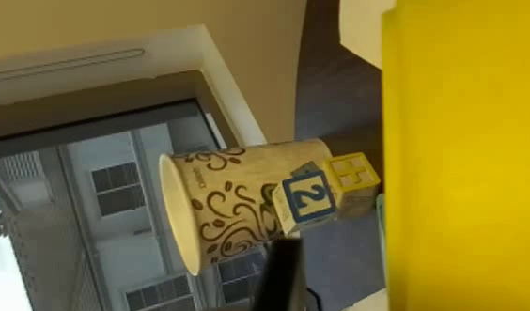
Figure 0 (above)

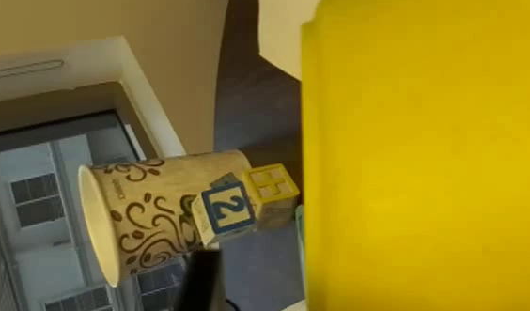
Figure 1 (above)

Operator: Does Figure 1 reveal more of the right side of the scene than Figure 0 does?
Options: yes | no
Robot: yes
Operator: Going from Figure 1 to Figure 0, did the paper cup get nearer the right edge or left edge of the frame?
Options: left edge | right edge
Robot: right edge
